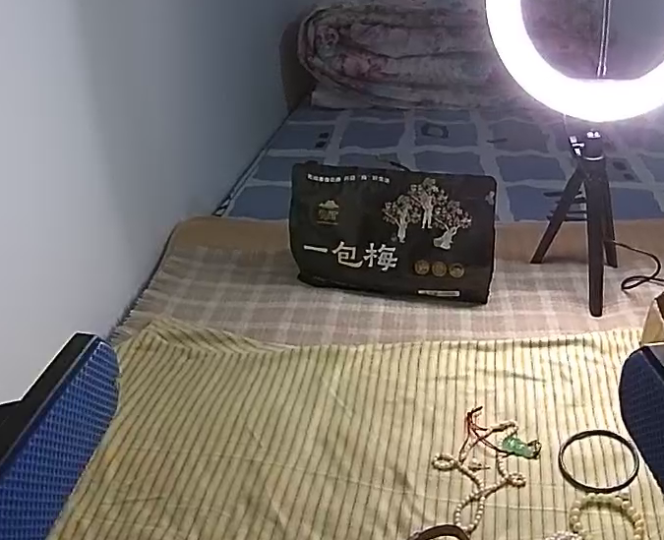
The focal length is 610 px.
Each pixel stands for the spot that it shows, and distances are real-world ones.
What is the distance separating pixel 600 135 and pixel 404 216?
0.790ft

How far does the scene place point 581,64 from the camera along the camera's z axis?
57.4 centimetres

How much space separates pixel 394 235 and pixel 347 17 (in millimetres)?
792

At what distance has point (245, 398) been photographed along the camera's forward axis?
0.57 metres

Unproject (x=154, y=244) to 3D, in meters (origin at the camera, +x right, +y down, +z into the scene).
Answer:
(-0.238, -0.030, 0.794)

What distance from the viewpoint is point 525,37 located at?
549 mm

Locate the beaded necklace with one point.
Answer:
(485, 461)

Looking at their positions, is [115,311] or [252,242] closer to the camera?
[115,311]

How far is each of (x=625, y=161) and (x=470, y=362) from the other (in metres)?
0.69

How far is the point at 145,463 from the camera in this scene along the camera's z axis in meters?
0.50

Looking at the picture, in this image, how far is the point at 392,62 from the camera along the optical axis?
133.1 centimetres

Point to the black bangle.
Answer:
(598, 461)

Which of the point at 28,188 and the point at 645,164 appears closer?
the point at 28,188

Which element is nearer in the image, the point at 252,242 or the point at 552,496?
the point at 552,496

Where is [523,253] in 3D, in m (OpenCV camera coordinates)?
(0.254, -0.018, 0.780)

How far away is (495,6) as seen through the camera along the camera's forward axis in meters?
0.53

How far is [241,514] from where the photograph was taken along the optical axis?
18.18 inches

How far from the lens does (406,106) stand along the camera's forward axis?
4.533 ft

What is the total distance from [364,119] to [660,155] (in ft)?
2.14
